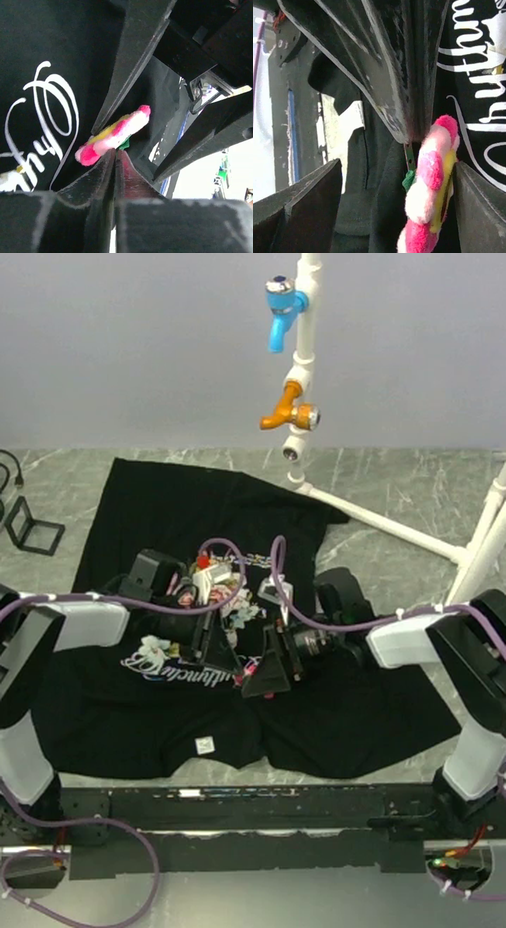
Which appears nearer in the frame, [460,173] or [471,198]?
[471,198]

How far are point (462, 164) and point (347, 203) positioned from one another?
0.124 meters

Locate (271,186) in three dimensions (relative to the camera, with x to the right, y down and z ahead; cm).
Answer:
(-13.4, 7.5, 39.6)

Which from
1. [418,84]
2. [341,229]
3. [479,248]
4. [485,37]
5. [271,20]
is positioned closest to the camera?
[479,248]

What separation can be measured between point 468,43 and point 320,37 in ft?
0.289

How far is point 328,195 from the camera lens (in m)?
0.127

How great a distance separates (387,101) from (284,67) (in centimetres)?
31.5

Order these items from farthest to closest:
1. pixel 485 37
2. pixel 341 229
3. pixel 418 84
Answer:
pixel 341 229, pixel 485 37, pixel 418 84

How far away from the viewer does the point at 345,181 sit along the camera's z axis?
26.5cm

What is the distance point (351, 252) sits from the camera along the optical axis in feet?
0.736

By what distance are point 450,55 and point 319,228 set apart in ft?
0.407

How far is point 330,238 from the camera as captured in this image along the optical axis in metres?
0.129

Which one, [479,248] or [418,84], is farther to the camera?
[418,84]

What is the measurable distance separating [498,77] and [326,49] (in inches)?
3.46

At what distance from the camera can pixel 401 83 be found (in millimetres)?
109

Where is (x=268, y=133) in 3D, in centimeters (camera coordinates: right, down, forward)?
(-14.7, 0.9, 42.5)

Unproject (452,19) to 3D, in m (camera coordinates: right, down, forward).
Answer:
(0.045, -0.065, 0.185)

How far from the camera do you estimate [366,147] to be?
23.5 cm

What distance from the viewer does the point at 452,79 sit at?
0.593ft

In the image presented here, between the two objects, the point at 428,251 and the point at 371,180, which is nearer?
the point at 428,251

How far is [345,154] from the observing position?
0.896ft

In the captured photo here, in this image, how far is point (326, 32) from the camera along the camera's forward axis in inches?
5.03

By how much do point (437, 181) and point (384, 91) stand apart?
4.1cm
